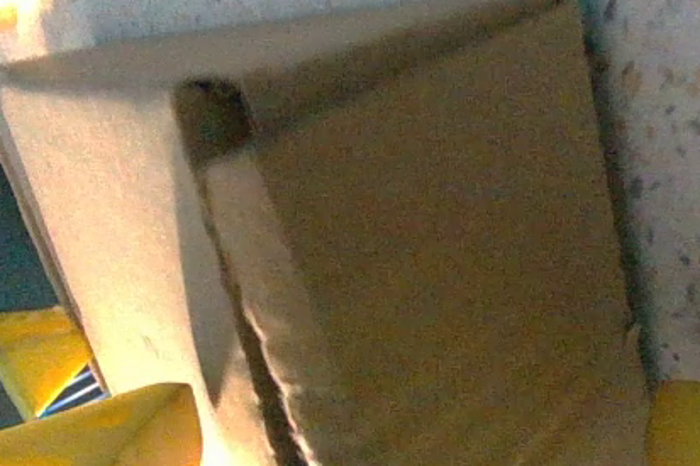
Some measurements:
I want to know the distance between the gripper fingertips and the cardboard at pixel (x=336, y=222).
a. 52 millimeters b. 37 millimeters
b. 37 millimeters
